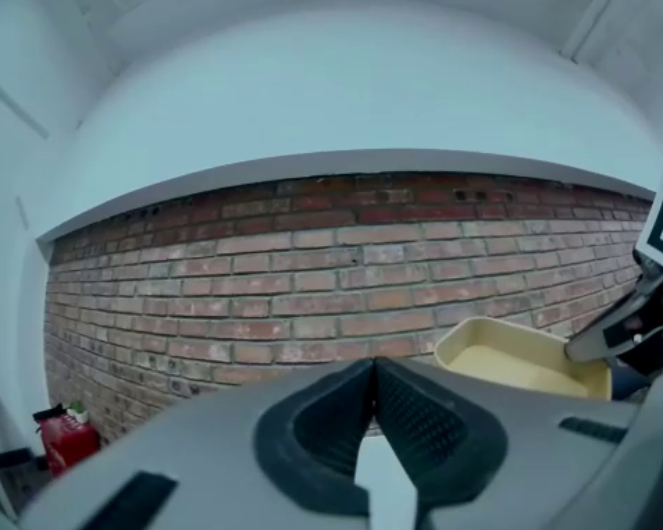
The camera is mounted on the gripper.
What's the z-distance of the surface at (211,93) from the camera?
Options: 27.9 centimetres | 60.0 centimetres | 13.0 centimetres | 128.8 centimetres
60.0 centimetres
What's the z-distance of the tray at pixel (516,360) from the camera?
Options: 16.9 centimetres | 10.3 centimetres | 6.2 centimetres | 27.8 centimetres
16.9 centimetres
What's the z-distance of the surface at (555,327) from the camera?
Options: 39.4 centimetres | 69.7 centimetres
39.4 centimetres
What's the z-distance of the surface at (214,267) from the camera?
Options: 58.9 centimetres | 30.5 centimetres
58.9 centimetres
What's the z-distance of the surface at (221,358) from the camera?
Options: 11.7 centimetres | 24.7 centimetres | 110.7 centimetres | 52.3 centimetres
52.3 centimetres
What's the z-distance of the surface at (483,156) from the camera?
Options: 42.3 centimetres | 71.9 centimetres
42.3 centimetres
